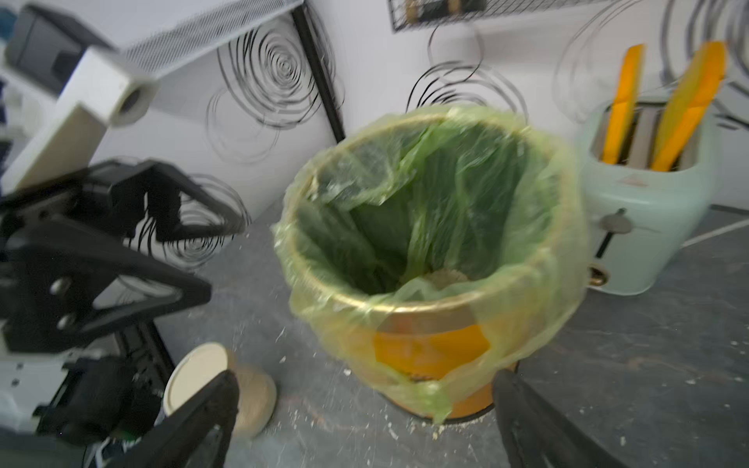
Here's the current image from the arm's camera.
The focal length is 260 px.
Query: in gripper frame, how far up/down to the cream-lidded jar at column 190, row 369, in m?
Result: 0.19 m down.
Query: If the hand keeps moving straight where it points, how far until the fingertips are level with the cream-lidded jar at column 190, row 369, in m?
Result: 0.15 m.
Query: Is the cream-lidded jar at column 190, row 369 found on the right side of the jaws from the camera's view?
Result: No.
